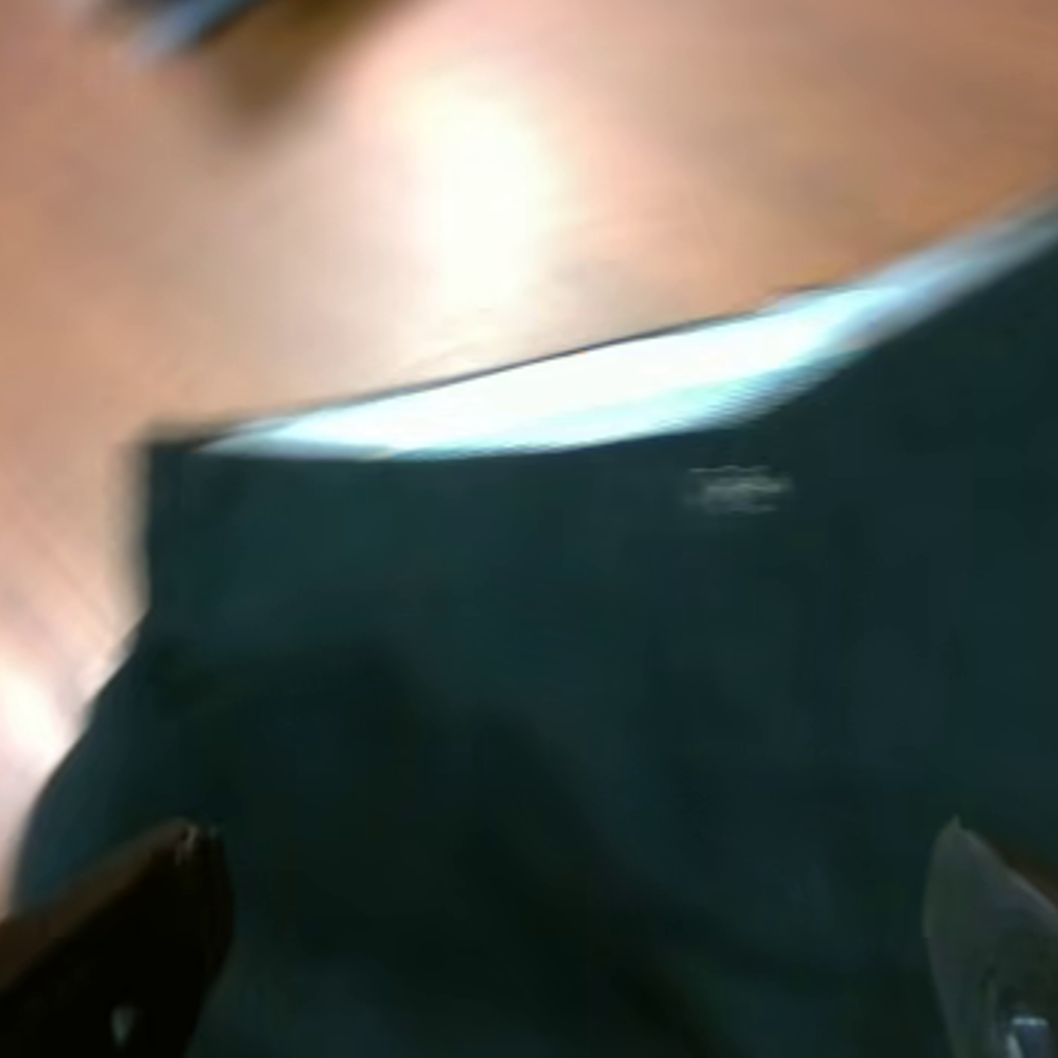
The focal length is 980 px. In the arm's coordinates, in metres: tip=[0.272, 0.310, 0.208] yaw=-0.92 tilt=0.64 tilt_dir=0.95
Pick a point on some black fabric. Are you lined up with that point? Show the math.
Black fabric: at (575, 714)
Going straight down, the gripper lands at: (728, 745)
Offset right in the picture ≈ -0.048 m
Offset up in the picture ≈ 0.009 m
Picture right, in the arm's axes = (cos(yaw), sin(yaw)) = (cos(-0.92), sin(-0.92)) = (0.606, -0.796)
Picture up, in the arm's axes = (-sin(yaw), cos(yaw)) = (0.796, 0.606)
Move = offset right × picture right + offset up × picture up = -0.048 × (0.606, -0.796) + 0.009 × (0.796, 0.606) = (-0.022, 0.044) m
New position = tip + move = (0.272, 0.310) + (-0.022, 0.044) = (0.250, 0.354) m
Distance to move = √((-0.022)² + 0.044²) = 0.049 m
Lined up (within 0.02 m)? 0.049 ≥ 0.02, so no
